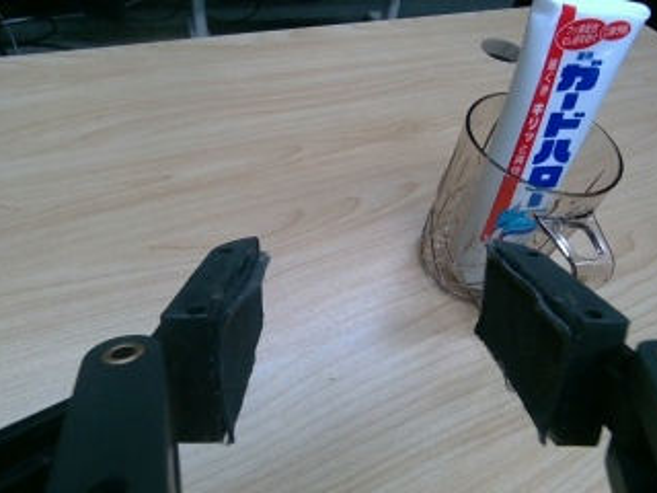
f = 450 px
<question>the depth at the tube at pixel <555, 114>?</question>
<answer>21.0 cm</answer>
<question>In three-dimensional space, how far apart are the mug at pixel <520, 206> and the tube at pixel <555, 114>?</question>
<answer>5.0 cm</answer>
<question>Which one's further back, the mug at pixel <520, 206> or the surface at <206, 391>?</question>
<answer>The mug at pixel <520, 206></answer>
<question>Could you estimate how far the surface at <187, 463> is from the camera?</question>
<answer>20.1 cm</answer>
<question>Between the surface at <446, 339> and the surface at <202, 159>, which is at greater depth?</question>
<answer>The surface at <202, 159></answer>
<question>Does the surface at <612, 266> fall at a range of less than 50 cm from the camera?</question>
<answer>Yes</answer>
